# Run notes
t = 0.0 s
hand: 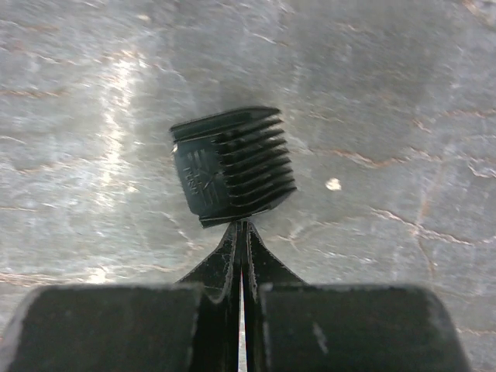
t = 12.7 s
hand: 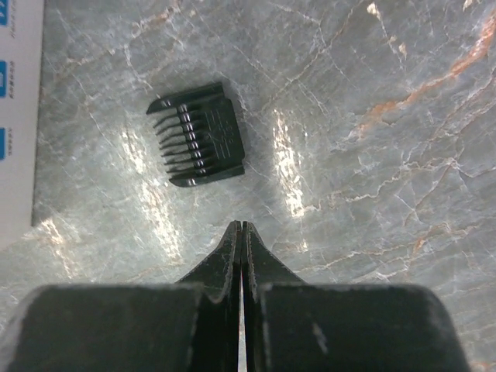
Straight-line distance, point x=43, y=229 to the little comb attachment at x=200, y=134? Roughly 0.115 m.
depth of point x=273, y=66 Roughly 0.155 m.
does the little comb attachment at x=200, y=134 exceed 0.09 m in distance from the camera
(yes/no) Yes.
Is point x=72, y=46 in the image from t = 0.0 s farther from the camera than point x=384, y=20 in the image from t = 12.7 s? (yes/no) No.
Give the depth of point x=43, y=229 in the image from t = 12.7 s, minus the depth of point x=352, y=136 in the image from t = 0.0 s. 0.037 m.
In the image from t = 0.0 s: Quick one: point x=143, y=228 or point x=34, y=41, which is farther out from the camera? Point x=143, y=228.
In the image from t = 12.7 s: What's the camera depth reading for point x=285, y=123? Roughly 0.164 m.
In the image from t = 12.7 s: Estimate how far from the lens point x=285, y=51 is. Roughly 0.153 m.
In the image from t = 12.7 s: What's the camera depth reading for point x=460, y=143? Roughly 0.169 m.
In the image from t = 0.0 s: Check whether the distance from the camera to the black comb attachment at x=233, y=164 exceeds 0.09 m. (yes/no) Yes.
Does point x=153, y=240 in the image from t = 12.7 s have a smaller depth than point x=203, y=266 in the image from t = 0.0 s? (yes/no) No.
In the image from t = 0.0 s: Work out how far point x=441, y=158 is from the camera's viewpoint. Roughly 0.152 m.
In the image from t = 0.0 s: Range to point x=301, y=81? Roughly 0.134 m.
